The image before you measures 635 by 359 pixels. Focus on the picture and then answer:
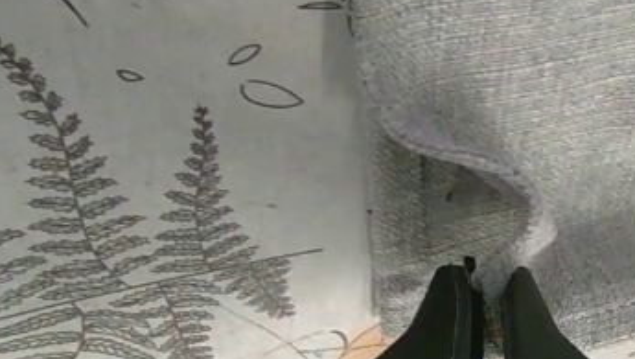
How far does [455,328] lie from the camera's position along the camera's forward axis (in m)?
0.10

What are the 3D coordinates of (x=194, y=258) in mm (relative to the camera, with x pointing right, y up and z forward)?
(-20, -13, 142)

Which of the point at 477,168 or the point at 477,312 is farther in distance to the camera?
the point at 477,168

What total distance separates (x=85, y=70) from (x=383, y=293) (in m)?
0.07

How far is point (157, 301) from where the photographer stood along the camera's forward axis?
14.6 centimetres

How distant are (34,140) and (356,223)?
0.05m

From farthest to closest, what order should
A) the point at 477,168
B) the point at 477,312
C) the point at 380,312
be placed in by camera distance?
the point at 380,312, the point at 477,168, the point at 477,312

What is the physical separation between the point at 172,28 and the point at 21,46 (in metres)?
0.02

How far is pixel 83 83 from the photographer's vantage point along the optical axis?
0.12 m

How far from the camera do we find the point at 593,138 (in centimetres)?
14.8

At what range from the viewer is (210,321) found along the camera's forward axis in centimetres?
15.2

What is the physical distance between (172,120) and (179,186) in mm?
12

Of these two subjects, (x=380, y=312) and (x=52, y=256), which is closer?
(x=52, y=256)

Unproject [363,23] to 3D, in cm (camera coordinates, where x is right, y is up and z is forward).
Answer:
(0.7, 2.4, 12.2)

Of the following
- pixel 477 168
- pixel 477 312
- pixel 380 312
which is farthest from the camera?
pixel 380 312

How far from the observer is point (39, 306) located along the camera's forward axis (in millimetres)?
140

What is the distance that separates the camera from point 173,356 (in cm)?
15.5

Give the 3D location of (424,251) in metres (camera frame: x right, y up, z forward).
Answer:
(0.021, -0.014, 0.153)

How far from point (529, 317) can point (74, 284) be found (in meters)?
0.07

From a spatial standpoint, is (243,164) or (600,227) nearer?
(243,164)

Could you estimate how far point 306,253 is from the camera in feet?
0.48

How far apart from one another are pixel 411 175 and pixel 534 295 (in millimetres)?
33

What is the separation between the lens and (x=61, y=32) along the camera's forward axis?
11.4 centimetres
